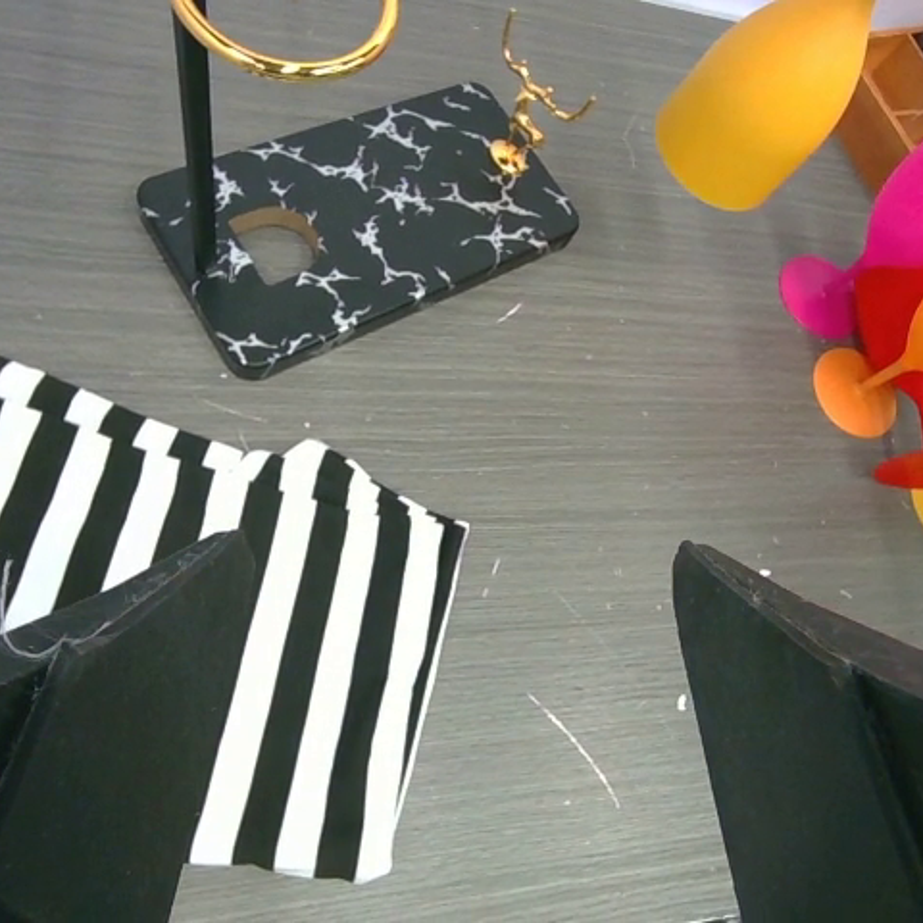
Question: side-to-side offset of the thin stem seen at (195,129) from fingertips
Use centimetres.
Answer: left by 12.2

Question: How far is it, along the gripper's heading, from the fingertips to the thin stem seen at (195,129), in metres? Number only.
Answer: 0.245

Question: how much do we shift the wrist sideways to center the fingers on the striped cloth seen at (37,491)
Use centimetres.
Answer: left by 21.8

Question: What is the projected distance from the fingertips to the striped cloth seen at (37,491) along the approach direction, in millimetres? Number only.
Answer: 147

